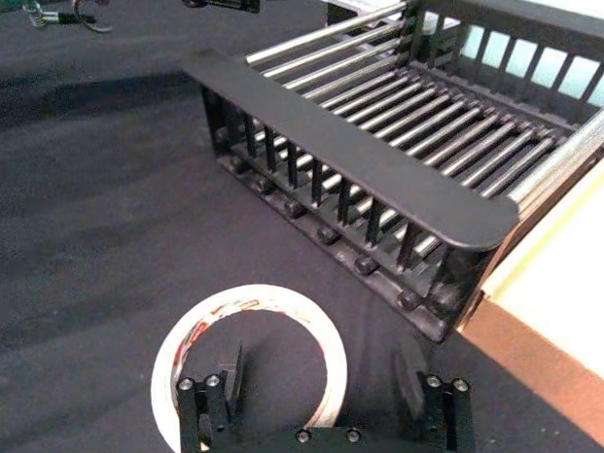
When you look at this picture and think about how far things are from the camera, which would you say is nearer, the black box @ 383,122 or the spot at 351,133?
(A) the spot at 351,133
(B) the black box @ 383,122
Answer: (A)
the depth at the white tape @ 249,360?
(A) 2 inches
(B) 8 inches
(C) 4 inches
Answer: (B)
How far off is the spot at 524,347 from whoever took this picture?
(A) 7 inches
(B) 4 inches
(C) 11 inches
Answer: (A)
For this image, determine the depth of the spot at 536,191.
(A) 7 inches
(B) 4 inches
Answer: (A)
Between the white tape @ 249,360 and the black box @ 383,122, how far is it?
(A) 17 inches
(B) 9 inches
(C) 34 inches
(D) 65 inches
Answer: (B)
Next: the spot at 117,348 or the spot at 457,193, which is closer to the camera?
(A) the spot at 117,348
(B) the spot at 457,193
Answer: (B)
